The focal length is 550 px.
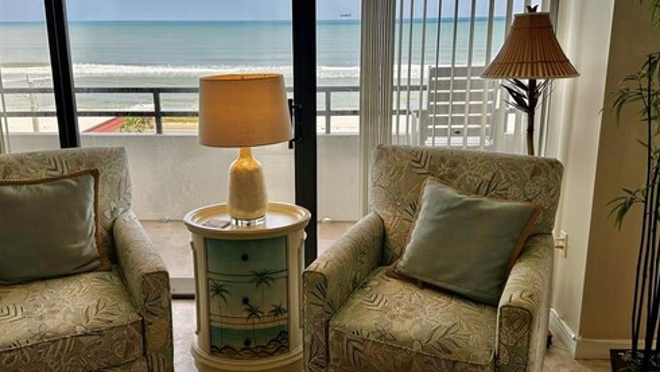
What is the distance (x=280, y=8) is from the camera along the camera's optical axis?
257 cm

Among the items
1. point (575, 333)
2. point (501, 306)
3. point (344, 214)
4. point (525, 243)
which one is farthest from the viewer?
point (344, 214)

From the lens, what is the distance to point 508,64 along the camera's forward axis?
6.65 feet

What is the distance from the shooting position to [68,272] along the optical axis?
2016 mm

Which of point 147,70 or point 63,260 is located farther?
point 147,70

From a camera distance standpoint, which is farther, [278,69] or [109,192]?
[278,69]

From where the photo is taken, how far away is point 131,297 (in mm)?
1879

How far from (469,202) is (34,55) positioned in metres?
2.12

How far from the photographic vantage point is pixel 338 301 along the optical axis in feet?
6.05

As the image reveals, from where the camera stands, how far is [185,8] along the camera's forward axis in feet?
8.43

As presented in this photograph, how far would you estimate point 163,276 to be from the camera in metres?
1.76

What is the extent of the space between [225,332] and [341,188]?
1.01 meters

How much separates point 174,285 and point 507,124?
75.3 inches

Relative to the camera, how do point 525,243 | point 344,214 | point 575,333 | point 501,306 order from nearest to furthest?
point 501,306 → point 525,243 → point 575,333 → point 344,214

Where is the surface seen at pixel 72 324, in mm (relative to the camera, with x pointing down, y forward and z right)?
(435, 1702, -814)

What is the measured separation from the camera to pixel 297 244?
2.09 meters

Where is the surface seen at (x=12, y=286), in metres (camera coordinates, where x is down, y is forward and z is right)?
(0.37, 1.95, -1.16)

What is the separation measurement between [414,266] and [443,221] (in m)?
0.19

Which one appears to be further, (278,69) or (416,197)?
(278,69)

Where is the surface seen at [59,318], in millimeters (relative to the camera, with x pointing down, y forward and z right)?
(424, 1721, -863)

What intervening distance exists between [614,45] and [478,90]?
65 cm

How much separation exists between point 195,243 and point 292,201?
2.74ft

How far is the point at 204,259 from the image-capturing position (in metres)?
2.05
